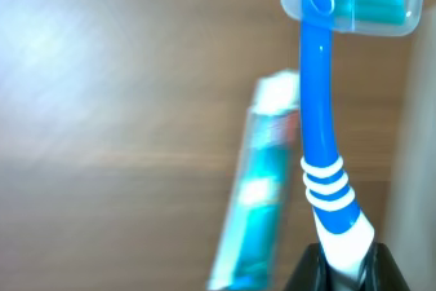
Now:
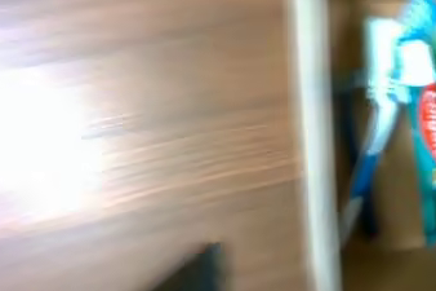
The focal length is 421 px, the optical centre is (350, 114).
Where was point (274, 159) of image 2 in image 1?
[374, 160]
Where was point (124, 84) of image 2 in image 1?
[255, 55]
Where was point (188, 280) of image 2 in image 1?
on the gripper
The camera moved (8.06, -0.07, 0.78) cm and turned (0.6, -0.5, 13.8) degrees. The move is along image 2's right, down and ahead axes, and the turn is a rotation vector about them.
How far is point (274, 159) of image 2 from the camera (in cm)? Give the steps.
Same point in image 1: (374, 160)
Lens distortion: small
With the camera's turn undone = (374, 160) rotated by (-0.6, 0.5, -13.8) degrees = (389, 157)
Shift in x = 389 - 274 = 115 px
Pixels from centre = 389 - 350 = 39 px
Depth = (focal length * move right - pixels from centre * move ahead) / shift = (421 * 8.06 - 39 * 0.78) / 115 = (3393.26 - 30.42) / 115 = 3362.84 / 115 = 29.2 cm
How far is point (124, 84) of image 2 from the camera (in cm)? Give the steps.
Same point in image 1: (255, 55)
Lens distortion: small
With the camera's turn undone = (255, 55) rotated by (-0.6, 0.5, -13.8) degrees = (248, 83)
Shift in x = 248 - 124 = 124 px
Pixels from centre = 248 - 350 = -102 px
Depth = (focal length * move right - pixels from centre * move ahead) / shift = (421 * 8.06 - (-102) * 0.78) / 124 = (3393.26 - (-79.56)) / 124 = 3472.82 / 124 = 28.0 cm
